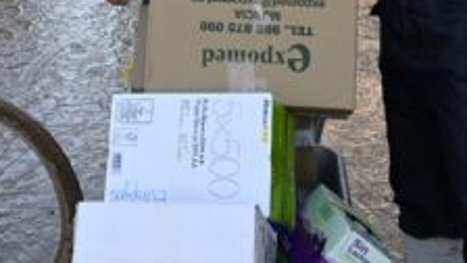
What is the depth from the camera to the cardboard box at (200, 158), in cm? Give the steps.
Edges: (106, 161), (294, 161)
Actual size across the view ≈ 37.5 cm
Size in pixels = 294 - 106 = 188 px
Focal length ≈ 1240 px
Distance from the camera = focal length × actual size / size in pixels = 1240 × 37.5 / 188 = 247.3 cm
